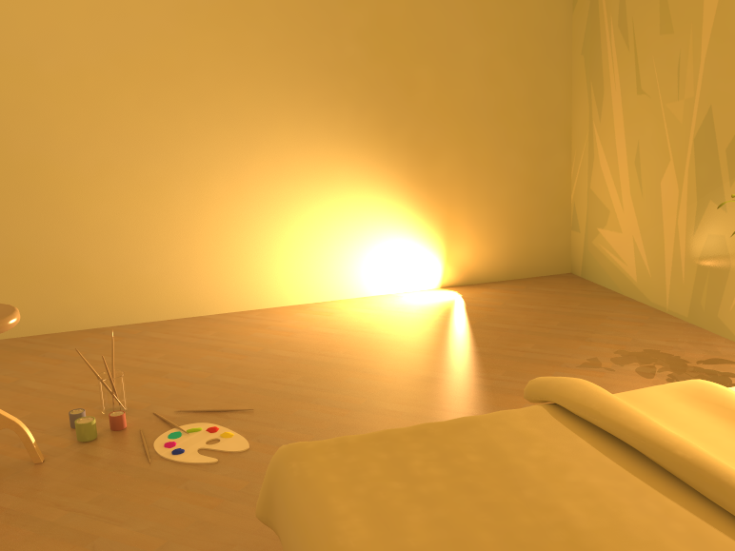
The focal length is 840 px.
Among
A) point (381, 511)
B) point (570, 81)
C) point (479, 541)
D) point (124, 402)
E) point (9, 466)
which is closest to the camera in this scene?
point (479, 541)

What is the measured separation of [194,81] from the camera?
4.49 m

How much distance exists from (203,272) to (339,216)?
83cm

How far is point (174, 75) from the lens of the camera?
4461mm

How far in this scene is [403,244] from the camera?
5004 mm

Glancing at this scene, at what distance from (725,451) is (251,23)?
3457 mm

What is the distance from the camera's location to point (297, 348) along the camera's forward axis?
4.11 meters

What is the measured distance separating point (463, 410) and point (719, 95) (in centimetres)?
191

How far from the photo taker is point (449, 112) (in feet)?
16.1

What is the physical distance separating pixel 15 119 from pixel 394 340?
7.27ft

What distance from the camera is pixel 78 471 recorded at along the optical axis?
115 inches

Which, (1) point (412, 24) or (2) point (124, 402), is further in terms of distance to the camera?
(1) point (412, 24)

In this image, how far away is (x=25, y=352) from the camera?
14.0 ft

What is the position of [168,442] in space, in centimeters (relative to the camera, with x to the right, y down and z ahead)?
(-72, 61, 309)

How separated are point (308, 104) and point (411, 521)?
3.37 m

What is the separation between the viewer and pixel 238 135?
461 centimetres

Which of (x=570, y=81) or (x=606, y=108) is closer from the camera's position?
(x=606, y=108)

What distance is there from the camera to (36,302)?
4.52 metres

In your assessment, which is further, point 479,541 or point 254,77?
point 254,77

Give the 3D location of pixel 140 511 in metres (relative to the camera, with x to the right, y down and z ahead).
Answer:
(-0.70, 0.73, 2.62)

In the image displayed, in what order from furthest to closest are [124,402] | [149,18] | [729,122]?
[149,18]
[729,122]
[124,402]

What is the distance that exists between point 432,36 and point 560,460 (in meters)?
3.41

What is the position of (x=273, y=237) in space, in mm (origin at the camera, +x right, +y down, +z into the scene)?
(-530, -216, 4786)
